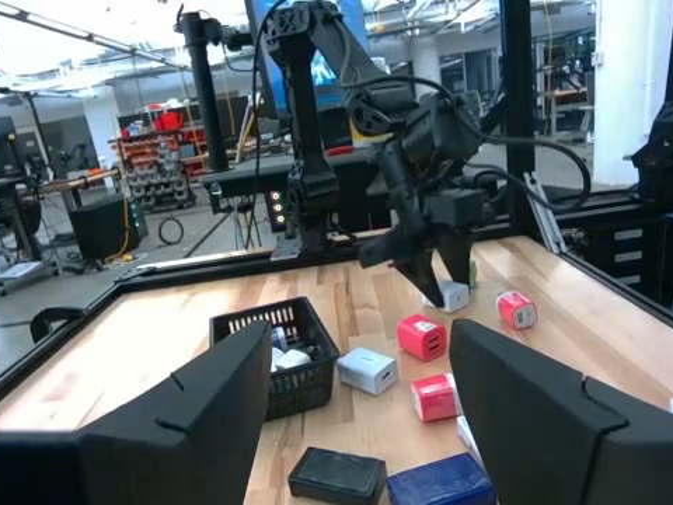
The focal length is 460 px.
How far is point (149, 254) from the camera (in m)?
3.587
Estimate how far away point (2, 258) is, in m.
3.682
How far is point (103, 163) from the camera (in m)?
4.588
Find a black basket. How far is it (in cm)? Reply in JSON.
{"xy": [300, 386], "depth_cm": 39.2}
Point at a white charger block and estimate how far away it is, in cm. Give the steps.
Location: (369, 372)
Edge pixels: (360, 388), (373, 353)
Size in the image = √((373 − 360)² + (388 − 353)²) = 37 px
Real size ≈ 3.5 cm
Depth = focal length × real size / size in the image = 460 × 3.5 / 37 = 43.5 cm
